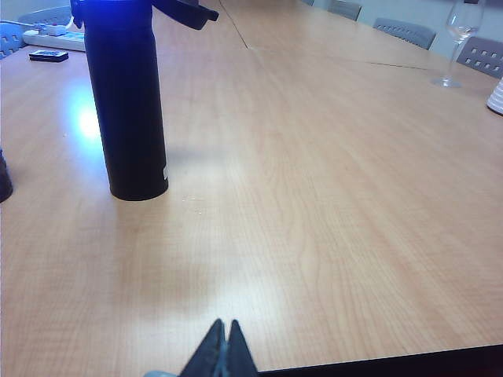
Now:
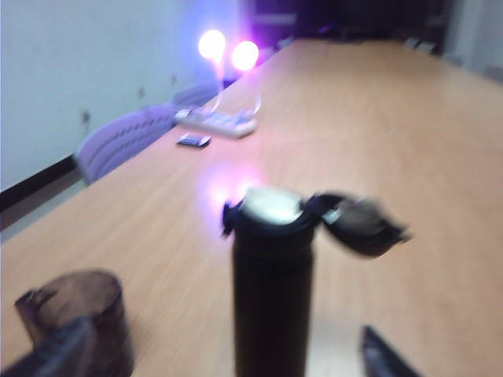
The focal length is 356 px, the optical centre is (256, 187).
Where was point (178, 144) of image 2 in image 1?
[32, 57]
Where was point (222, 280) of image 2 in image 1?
[92, 138]
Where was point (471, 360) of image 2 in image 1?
[290, 155]
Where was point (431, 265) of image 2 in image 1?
[269, 117]
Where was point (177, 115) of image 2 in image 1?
[26, 33]
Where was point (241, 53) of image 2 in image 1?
out of view
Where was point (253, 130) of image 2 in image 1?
hidden
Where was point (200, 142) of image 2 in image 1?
[56, 54]
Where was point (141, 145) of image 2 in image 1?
out of view
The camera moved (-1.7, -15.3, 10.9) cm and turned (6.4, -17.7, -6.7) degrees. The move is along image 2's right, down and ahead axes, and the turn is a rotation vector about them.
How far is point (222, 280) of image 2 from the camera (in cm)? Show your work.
Same point in image 1: (92, 138)
Lens distortion: small
Without the rotation = (92, 138) rotated by (-6.4, 17.7, 6.7) degrees = (217, 170)
Parallax in y = 170 - 280 = -110 px
Pixels from centre = 170 - 187 = -17 px
Depth = (focal length * move down - pixels from centre * move ahead) / parallax = (356 * (-15.3) - (-17) * 10.9) / (-110) = (-5446.8 - (-185.3)) / (-110) = -5261.5 / (-110) = 47.8 cm
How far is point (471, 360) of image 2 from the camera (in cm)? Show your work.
Same point in image 1: (290, 155)
Lens distortion: small
Without the rotation = (290, 155) rotated by (-6.4, 17.7, 6.7) degrees = (409, 205)
Parallax in y = 205 - 360 = -155 px
Pixels from centre = 205 - 187 = 18 px
Depth = (focal length * move down - pixels from centre * move ahead) / parallax = (356 * (-15.3) - 18 * 10.9) / (-155) = (-5446.8 - 196.2) / (-155) = -5643 / (-155) = 36.4 cm
